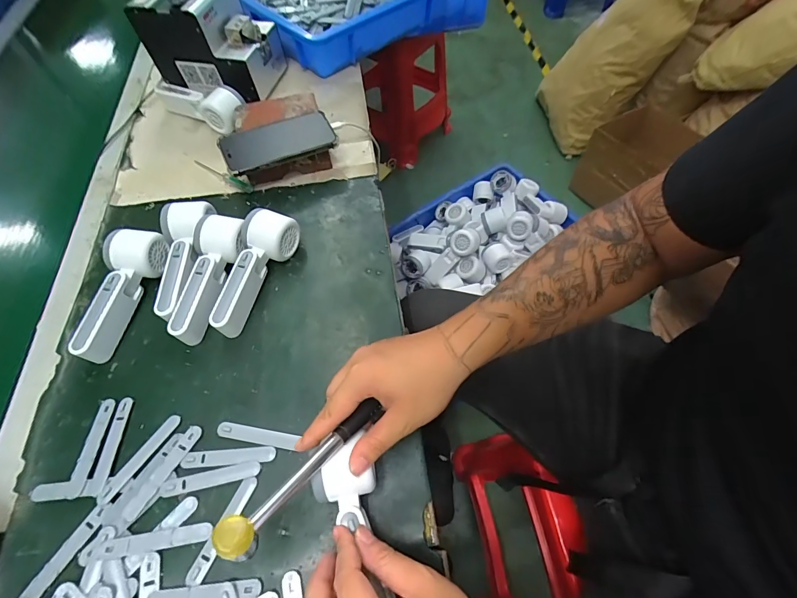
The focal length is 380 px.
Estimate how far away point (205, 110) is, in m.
0.608
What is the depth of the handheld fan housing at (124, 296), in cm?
45.5
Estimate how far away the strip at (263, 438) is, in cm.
39.6
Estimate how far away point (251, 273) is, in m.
0.436
